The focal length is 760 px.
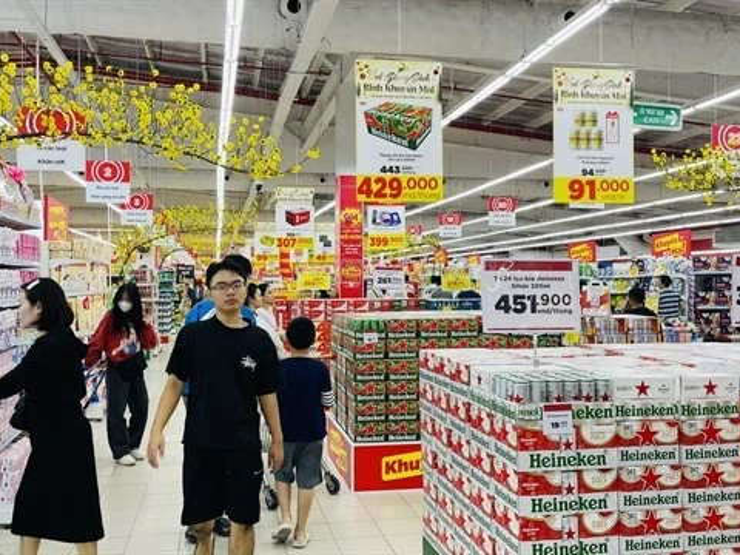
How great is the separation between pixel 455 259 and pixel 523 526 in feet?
143

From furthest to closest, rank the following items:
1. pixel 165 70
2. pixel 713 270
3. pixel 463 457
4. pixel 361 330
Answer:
pixel 165 70 > pixel 713 270 > pixel 361 330 > pixel 463 457

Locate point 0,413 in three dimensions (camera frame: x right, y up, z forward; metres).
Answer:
(-2.72, -1.00, 5.56)

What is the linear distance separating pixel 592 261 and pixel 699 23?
24.9ft

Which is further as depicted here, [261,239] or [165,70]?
[261,239]

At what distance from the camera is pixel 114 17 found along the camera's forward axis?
9.95 metres

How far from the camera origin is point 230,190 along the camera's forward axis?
1078 inches

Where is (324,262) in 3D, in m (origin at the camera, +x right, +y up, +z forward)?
(-1.44, 0.46, 24.10)

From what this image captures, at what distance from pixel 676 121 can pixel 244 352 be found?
9.20m

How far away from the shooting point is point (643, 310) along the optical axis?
996 centimetres

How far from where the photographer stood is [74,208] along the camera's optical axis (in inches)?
1301

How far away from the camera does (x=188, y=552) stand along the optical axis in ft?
15.8

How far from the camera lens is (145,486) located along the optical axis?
253 inches

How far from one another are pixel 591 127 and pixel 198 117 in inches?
182

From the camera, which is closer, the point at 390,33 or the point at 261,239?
the point at 390,33

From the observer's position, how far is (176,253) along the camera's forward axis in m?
28.5

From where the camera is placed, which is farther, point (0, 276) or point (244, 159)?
point (244, 159)

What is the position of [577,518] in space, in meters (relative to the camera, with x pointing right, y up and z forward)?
(0.72, -0.84, 2.67)

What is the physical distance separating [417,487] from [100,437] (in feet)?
13.7

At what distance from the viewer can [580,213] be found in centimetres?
2959

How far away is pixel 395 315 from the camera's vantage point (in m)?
6.75

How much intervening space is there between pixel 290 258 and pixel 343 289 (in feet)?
25.9

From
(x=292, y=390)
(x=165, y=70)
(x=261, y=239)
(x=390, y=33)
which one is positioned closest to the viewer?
(x=292, y=390)
